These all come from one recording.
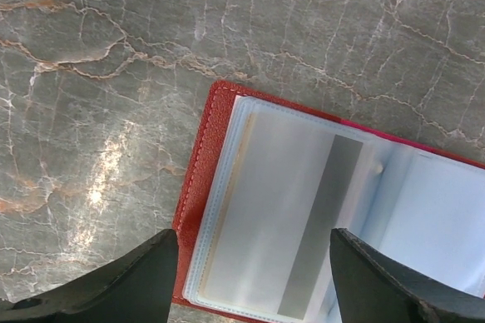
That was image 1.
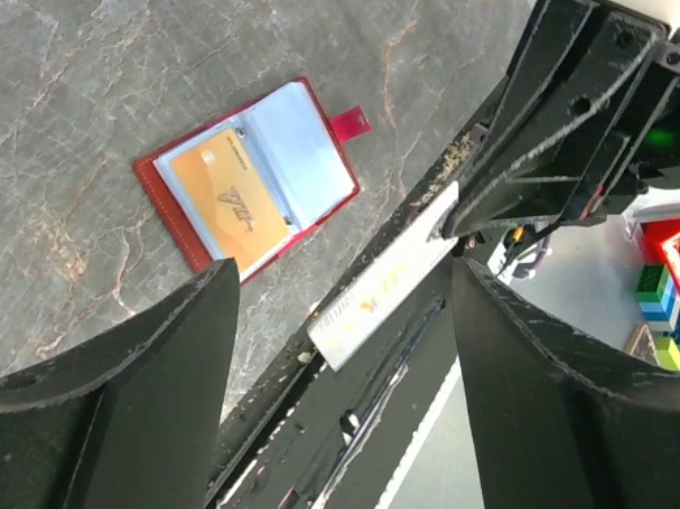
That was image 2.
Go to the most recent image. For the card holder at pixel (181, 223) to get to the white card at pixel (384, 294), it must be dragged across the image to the right.
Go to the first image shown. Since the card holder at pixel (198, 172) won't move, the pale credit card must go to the left in the image to meet it.
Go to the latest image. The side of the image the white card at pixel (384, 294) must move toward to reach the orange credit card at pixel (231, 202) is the left.
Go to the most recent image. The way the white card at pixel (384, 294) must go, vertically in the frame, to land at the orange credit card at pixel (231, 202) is up.
